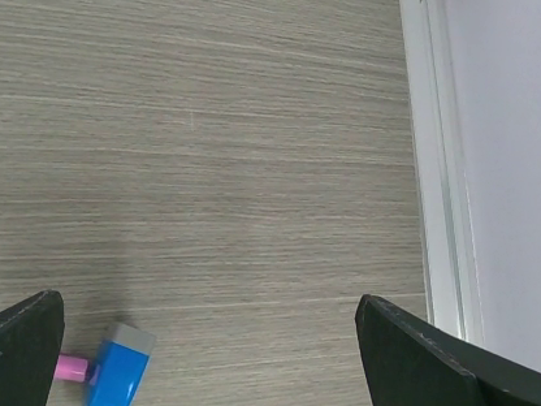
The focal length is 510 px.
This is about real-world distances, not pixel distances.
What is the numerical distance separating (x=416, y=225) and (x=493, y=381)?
319 mm

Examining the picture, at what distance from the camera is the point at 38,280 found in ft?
0.90

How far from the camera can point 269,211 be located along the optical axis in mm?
345

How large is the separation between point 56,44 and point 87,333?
176 millimetres

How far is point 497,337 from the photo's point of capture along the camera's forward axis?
0.44 metres

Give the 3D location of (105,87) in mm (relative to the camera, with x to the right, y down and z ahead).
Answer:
(-103, -72, 314)

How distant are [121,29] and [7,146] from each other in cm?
10.6

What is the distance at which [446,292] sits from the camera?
422 mm

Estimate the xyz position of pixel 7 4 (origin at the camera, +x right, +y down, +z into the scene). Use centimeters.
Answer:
(-15.8, -11.9, 29.9)

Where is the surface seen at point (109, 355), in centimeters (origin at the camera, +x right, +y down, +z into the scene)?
(-8.0, 7.6, 24.2)

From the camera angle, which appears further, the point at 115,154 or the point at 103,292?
the point at 115,154

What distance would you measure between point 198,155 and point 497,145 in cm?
27.3

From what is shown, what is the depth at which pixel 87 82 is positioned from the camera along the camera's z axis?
0.31 metres

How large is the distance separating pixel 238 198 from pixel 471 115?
10.05 inches

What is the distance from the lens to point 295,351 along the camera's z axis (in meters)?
0.33

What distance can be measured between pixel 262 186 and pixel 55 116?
13.8 cm

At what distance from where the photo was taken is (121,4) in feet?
1.08

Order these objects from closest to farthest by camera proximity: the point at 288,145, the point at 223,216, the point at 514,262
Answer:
the point at 223,216 < the point at 288,145 < the point at 514,262

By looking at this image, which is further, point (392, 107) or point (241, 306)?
point (392, 107)

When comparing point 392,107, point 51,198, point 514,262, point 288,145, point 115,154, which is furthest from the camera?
point 514,262

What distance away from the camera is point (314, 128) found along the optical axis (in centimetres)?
37.4

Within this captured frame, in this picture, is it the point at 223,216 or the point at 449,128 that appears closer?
the point at 223,216

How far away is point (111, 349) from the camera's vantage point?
0.797 feet
